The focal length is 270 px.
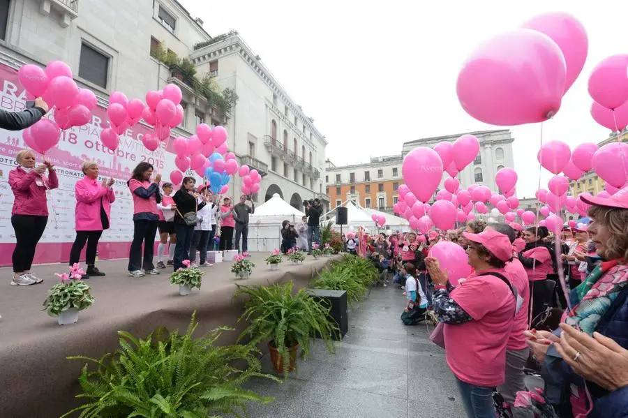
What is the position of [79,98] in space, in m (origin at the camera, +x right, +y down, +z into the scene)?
(-4.44, -2.10, 5.14)

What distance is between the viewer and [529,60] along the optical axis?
76.8 inches

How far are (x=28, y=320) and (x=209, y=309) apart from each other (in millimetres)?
1287

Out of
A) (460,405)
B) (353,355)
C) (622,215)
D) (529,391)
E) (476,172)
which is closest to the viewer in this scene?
(622,215)

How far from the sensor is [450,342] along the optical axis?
2008 millimetres

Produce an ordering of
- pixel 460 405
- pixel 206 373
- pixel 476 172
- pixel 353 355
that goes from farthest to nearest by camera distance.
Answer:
pixel 476 172 → pixel 353 355 → pixel 460 405 → pixel 206 373

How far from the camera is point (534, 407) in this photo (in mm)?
1556

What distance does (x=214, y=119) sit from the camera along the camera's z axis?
57.6 ft

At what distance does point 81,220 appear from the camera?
12.4 feet

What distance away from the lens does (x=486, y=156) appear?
43.1 m

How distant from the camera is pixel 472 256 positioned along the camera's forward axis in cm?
211

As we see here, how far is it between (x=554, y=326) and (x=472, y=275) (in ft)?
4.92

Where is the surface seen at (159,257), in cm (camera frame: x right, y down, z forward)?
(-332, 105, 582)

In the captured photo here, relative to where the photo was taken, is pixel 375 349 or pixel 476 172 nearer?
pixel 375 349

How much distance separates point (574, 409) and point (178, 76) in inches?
707

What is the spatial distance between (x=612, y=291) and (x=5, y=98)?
365 inches

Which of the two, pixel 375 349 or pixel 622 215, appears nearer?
pixel 622 215

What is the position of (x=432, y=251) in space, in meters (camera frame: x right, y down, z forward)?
(1.55, 0.56, 3.55)

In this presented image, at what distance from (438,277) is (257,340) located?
1892 mm

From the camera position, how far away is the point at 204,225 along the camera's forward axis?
5305 millimetres

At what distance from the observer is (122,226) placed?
7.71m

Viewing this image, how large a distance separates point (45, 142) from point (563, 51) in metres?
7.16

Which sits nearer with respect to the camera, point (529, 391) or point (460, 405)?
point (529, 391)
